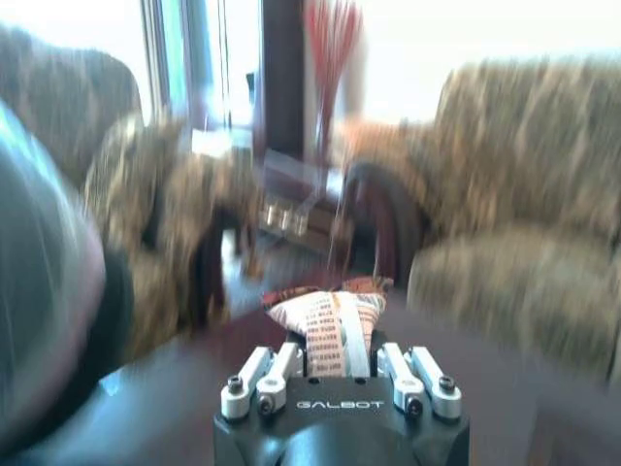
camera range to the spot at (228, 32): 234 centimetres
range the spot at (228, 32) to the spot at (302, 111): 69 centimetres
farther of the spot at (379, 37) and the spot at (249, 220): the spot at (379, 37)
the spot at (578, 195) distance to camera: 123 centimetres
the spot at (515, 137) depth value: 136 centimetres
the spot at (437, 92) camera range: 186 centimetres
